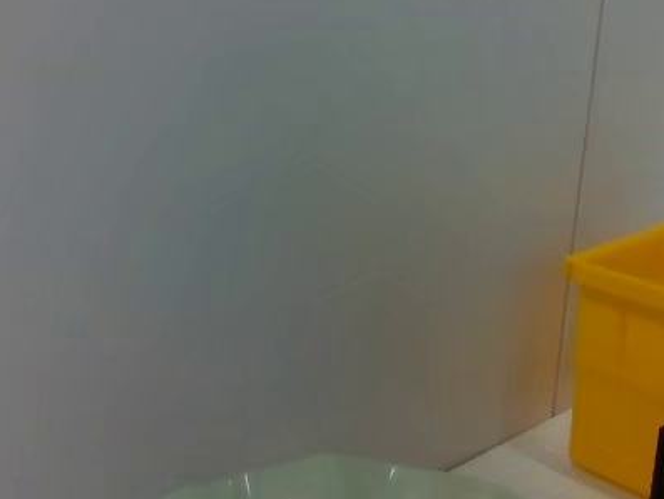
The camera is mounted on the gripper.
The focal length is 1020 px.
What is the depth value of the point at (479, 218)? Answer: 20.4 inches from the camera.
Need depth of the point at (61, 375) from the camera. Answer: 14.7 inches or so.
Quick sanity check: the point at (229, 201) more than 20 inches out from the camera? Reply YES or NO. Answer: NO.
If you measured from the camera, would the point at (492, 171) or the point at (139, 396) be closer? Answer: The point at (139, 396) is closest.
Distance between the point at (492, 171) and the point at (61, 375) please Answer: I get 9.7 inches.
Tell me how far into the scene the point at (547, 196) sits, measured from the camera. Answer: Roughly 21.9 inches from the viewpoint.
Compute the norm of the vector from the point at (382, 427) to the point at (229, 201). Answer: Around 6.5 inches, point to point.
